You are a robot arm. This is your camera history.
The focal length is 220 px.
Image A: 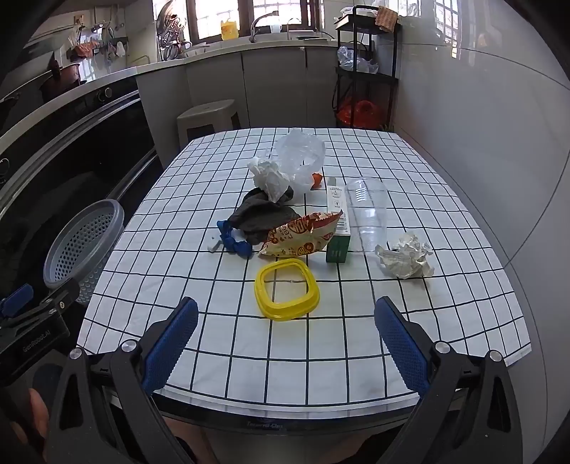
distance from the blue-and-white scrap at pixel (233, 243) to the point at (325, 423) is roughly 24.1 centimeters
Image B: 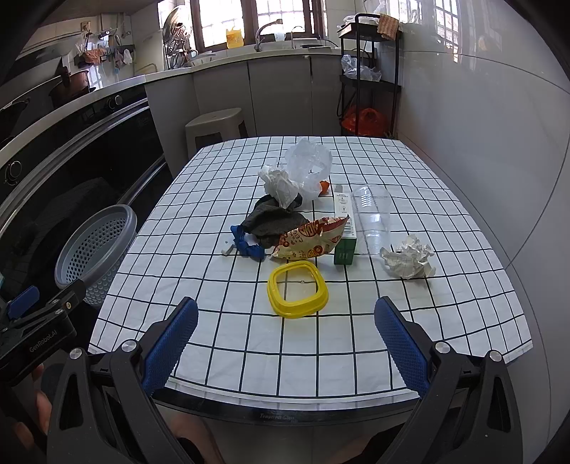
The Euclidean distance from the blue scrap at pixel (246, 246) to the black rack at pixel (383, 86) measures 91.9 centimeters.
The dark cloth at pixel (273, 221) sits 32.9 centimeters from the camera.
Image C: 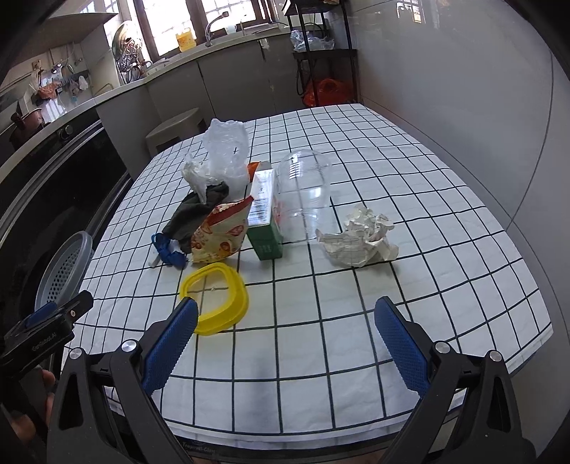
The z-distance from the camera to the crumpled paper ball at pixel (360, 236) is 18.2 centimeters.
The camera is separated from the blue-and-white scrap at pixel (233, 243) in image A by 28.8 centimeters.
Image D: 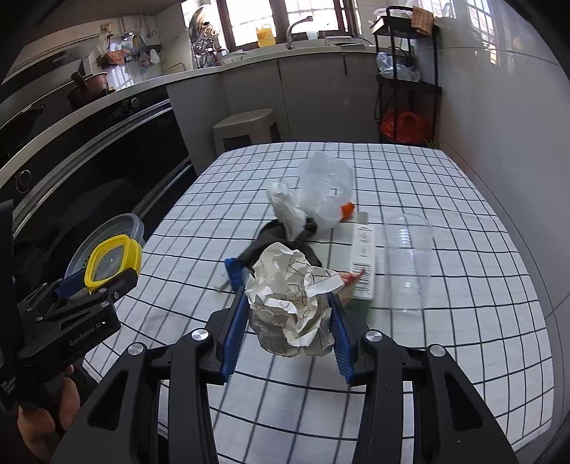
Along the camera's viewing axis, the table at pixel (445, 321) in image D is 18.6 centimeters out.
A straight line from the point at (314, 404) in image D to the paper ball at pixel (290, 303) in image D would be 14.0 centimeters long.
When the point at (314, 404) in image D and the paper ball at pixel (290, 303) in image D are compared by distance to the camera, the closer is the paper ball at pixel (290, 303) in image D.
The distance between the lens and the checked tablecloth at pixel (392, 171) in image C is 29.2 centimeters.
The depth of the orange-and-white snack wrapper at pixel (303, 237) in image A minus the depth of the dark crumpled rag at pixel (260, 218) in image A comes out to -6.6 centimeters.
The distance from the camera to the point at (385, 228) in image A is 30.9 centimeters.
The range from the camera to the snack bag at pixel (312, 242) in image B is 26.0 centimeters.
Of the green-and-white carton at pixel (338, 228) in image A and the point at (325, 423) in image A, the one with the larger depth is the green-and-white carton at pixel (338, 228) in image A.
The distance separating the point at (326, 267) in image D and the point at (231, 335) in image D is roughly 20.6 centimeters.
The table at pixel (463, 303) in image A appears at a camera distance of 21.0 centimeters.
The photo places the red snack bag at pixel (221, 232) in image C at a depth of 17.9 centimeters.
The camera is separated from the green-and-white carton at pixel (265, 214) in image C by 20.2 centimeters.
